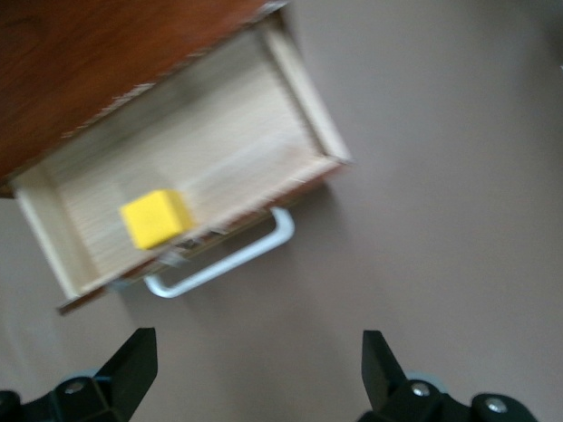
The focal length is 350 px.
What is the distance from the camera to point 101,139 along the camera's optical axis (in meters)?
0.41

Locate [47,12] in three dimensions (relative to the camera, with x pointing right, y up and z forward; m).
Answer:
(-0.210, 0.179, 0.316)

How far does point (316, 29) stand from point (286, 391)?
524mm

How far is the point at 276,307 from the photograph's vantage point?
0.51 meters

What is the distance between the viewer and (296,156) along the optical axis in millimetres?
385

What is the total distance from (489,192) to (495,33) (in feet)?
0.72

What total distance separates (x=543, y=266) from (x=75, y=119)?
1.897 feet

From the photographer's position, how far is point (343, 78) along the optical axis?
498 millimetres

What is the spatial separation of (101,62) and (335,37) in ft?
1.06

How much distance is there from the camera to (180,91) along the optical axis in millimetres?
398

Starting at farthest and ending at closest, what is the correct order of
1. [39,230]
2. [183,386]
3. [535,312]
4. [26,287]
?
1. [26,287]
2. [183,386]
3. [535,312]
4. [39,230]

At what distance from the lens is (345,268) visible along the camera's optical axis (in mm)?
494

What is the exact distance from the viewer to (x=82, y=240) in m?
0.42

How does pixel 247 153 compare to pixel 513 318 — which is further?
pixel 513 318

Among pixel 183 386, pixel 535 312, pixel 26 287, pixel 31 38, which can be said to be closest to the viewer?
pixel 31 38

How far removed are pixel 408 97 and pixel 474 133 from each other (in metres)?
0.10

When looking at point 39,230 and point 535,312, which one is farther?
point 535,312

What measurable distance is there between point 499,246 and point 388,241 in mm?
147

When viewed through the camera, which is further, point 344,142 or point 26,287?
point 26,287

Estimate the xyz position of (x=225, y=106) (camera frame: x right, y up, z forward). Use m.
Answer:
(-0.063, 0.117, 0.393)

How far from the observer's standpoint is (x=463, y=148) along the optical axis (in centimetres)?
47.5

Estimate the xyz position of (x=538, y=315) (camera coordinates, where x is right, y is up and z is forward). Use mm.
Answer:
(344, -140, 459)

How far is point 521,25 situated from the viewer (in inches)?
18.40
